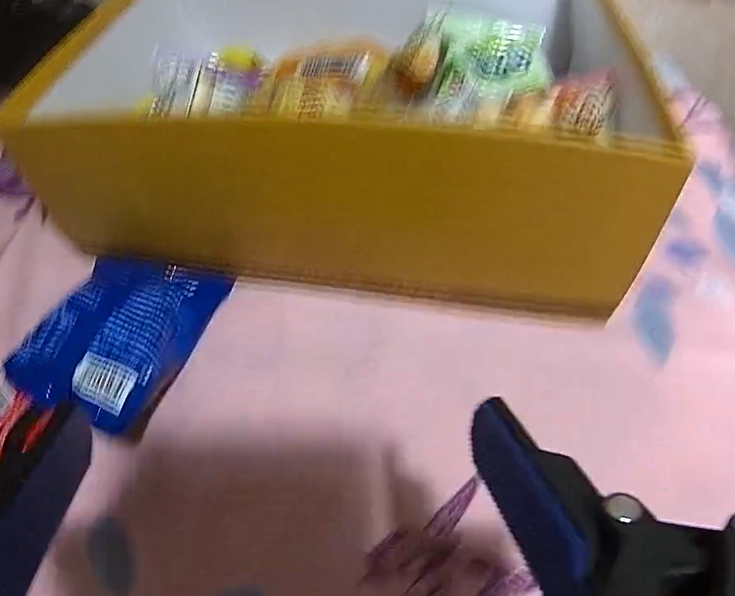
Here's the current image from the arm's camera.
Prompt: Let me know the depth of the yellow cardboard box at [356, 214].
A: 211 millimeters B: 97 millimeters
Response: A

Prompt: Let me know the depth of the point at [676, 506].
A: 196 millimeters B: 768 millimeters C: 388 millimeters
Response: A

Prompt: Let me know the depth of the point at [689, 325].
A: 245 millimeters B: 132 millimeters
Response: A

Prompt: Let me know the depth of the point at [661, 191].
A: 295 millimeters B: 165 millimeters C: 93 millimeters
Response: B

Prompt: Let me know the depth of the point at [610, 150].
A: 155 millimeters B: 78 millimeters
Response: A

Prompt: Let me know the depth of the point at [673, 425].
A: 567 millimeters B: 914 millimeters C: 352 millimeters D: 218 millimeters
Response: D

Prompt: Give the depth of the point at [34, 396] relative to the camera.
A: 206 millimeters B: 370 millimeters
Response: A

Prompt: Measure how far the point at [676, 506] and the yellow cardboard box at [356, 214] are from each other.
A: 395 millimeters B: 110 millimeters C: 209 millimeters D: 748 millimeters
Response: C

